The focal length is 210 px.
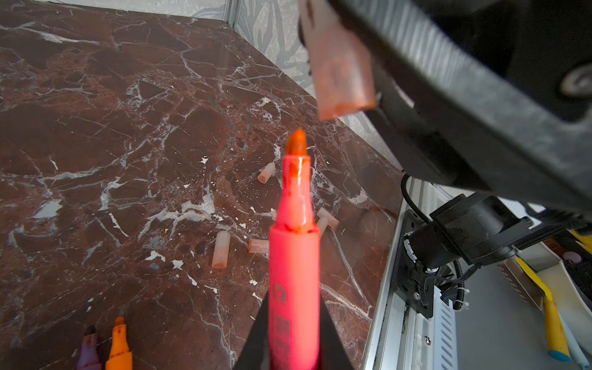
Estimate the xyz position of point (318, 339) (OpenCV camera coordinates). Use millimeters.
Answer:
(7, 45, 65)

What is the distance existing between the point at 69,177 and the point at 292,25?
2.081ft

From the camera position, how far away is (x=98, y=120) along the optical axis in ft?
0.883

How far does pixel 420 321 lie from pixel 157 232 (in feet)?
1.193

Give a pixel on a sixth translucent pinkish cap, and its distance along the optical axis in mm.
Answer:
(342, 73), 50 mm

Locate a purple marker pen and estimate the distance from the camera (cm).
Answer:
[88,352], 15.0 cm

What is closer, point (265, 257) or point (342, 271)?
point (265, 257)

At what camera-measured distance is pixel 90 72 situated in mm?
308

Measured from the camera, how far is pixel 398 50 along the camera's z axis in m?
0.044

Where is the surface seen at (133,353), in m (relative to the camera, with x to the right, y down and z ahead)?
(-0.130, 0.127, 0.166)

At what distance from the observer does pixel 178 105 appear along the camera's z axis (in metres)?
0.347

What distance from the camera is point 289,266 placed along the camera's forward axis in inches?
2.18

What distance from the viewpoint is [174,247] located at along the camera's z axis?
0.728 feet

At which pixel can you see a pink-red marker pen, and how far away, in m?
(293, 256), 0.055 m

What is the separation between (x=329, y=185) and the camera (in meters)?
0.395

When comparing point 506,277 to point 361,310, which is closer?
point 361,310

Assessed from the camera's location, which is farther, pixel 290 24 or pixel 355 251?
pixel 290 24

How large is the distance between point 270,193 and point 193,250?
13.1cm

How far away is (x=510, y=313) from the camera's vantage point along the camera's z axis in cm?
39.1

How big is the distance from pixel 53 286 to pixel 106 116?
0.205 m
